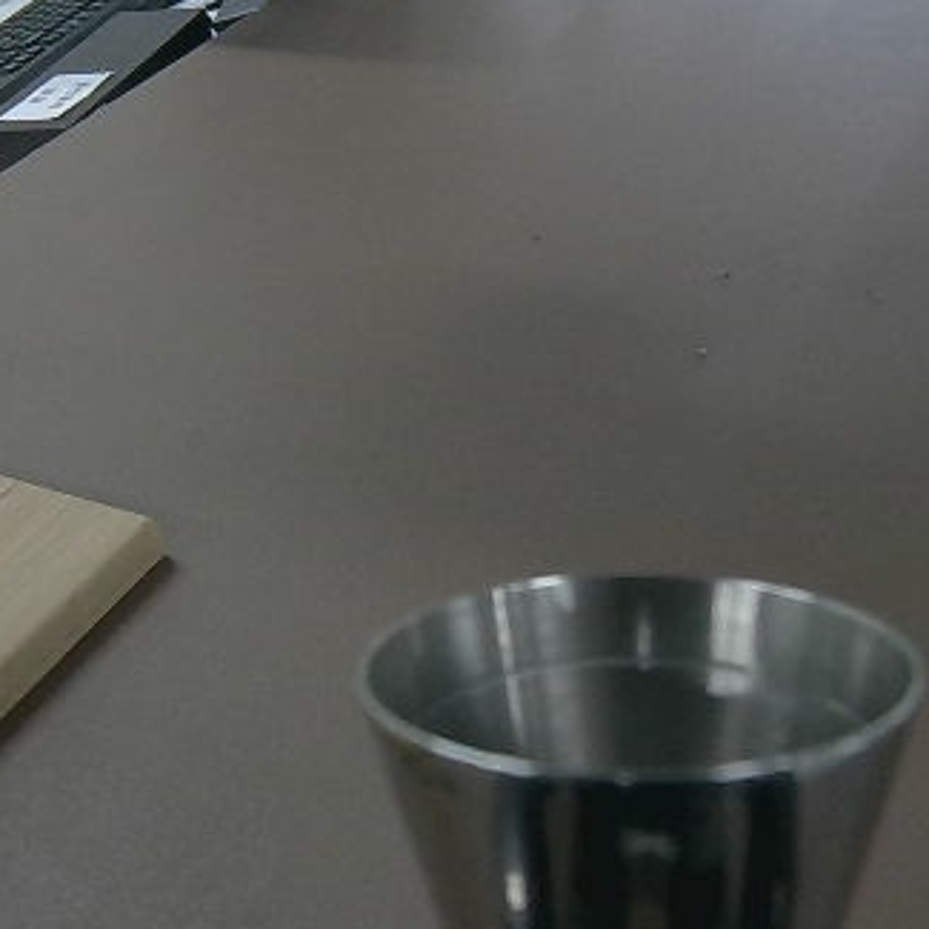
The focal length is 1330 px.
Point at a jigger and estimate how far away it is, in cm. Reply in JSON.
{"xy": [704, 698], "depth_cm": 15.9}
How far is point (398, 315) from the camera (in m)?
0.568
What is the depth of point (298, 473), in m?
0.487
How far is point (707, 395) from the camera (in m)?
0.492
